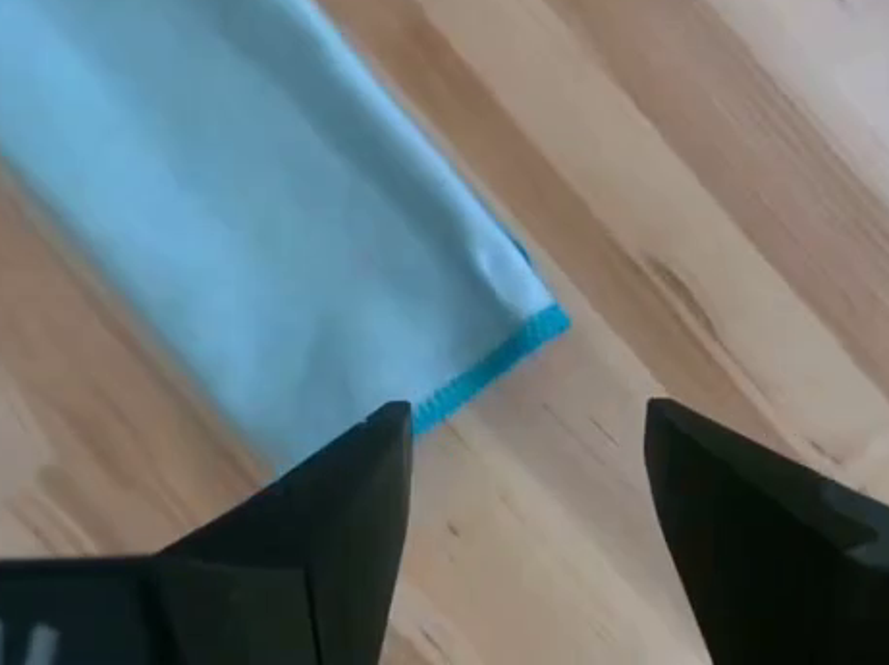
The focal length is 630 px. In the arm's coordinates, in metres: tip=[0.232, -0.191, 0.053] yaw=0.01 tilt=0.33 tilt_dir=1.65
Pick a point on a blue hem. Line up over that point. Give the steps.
Blue hem: pixel (548, 320)
Going straight down, the gripper lands at: (520, 382)
Gap right in the image ≈ 0.008 m
Gap up in the image ≈ 0.018 m
Image right, in the arm's axes = (cos(yaw), sin(yaw)) = (cos(0.01), sin(0.01)) = (1.000, 0.010)
Image up, in the arm's axes = (-sin(yaw), cos(yaw)) = (-0.010, 1.000)
Move = gap right · image right + gap up · image up = 0.008 · (1.000, 0.010) + 0.018 · (-0.010, 1.000) = (0.008, 0.018) m
Target = tip + move = (0.232, -0.191) + (0.008, 0.018) = (0.240, -0.173) m
Distance to move = √(0.008² + 0.018²) = 0.01970 m
Lined up before the move (within 0.02 m)? 0.01970 < 0.02, so yes
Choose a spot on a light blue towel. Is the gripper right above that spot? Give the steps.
Light blue towel: pixel (166, 89)
Going straight down, the gripper lands at: (520, 382)
Gap right in the image ≈ -0.097 m
Gap up in the image ≈ 0.081 m
Image right, in the arm's axes = (cos(yaw), sin(yaw)) = (cos(0.01), sin(0.01)) = (1.000, 0.010)
Image up, in the arm's axes = (-sin(yaw), cos(yaw)) = (-0.010, 1.000)
Move = gap right · image right + gap up · image up = -0.097 · (1.000, 0.010) + 0.081 · (-0.010, 1.000) = (-0.098, 0.080) m
Target = tip + move = (0.232, -0.191) + (-0.098, 0.080) = (0.134, -0.111) m
Distance to move = √((-0.098)² + 0.080²) = 0.127 m
Lined up (within 0.02 m)? 0.127 ≥ 0.02, so no
